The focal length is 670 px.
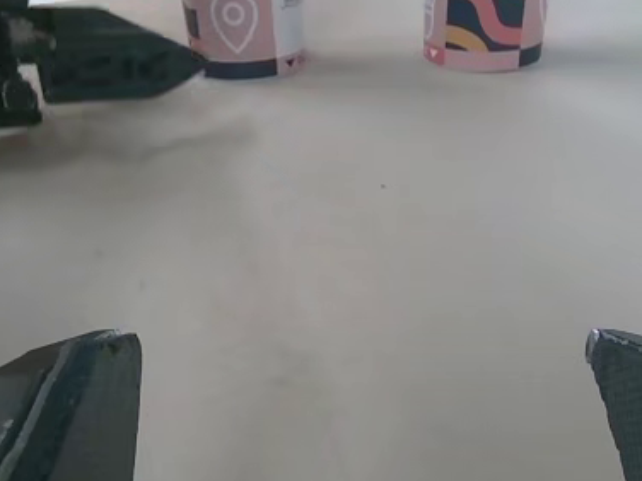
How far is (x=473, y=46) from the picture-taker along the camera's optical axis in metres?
0.35

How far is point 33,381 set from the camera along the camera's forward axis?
71 millimetres

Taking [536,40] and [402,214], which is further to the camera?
[536,40]

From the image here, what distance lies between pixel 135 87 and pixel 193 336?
0.18 m

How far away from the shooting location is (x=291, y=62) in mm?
381

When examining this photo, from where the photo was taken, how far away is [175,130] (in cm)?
31.0

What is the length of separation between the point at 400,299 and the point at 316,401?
0.05m

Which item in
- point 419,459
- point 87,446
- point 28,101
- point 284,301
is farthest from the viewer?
point 28,101

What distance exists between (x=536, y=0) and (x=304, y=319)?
9.57 inches

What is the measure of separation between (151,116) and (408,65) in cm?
14.8

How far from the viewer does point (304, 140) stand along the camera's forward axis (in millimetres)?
296

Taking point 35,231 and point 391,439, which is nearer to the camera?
point 391,439

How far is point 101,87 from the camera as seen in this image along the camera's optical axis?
31.4cm

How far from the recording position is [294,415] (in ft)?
0.52

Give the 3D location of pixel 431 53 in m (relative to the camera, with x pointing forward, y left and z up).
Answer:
(0.374, -0.060, 0.102)

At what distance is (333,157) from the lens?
11.04 inches

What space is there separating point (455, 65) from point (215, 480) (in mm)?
282

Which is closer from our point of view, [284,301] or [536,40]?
[284,301]

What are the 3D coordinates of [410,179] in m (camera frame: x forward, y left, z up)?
(0.259, -0.034, 0.023)

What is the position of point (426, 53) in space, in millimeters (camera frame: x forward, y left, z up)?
(379, -58, 103)

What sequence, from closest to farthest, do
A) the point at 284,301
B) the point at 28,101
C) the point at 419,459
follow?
1. the point at 419,459
2. the point at 284,301
3. the point at 28,101

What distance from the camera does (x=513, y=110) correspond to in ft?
1.04

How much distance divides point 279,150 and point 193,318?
4.54 inches
